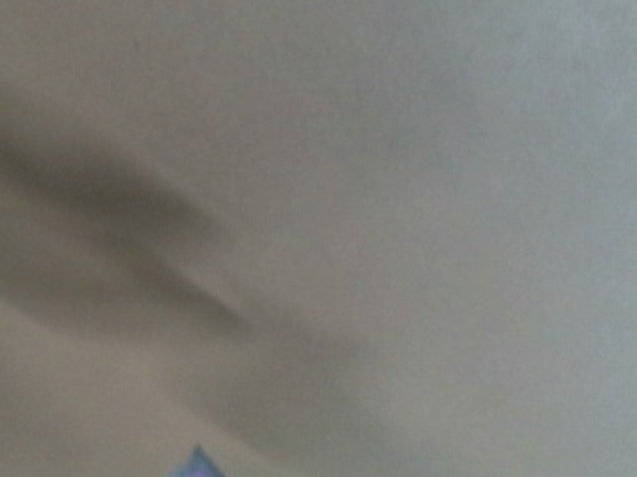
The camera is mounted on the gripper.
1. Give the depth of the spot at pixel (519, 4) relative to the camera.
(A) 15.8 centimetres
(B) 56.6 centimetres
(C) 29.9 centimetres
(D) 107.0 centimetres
C
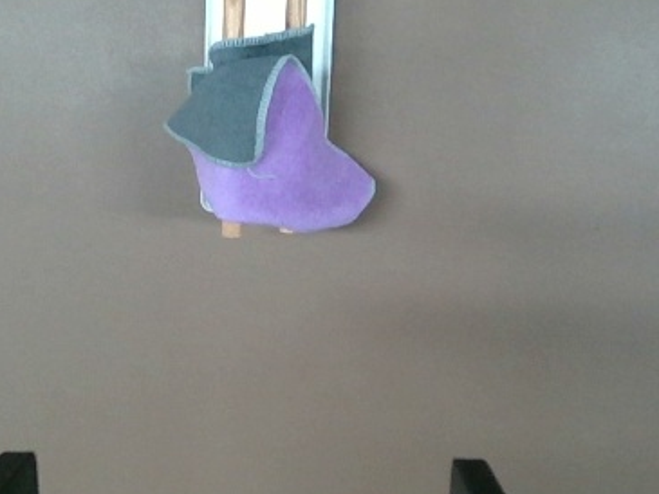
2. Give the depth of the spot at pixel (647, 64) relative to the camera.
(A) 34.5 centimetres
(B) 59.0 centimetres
B
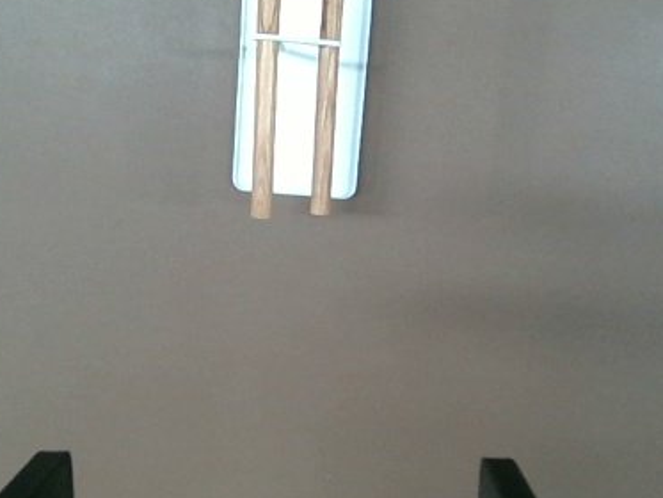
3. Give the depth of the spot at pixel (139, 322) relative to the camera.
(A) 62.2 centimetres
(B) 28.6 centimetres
A
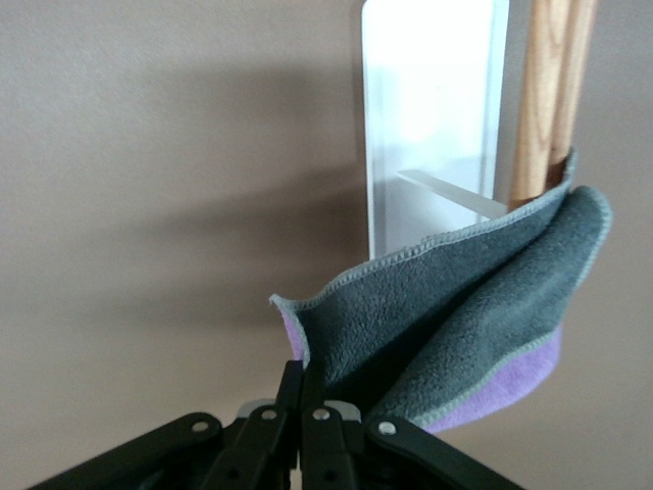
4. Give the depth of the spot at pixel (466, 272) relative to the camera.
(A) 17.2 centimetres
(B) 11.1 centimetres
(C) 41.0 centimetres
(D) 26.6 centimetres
A
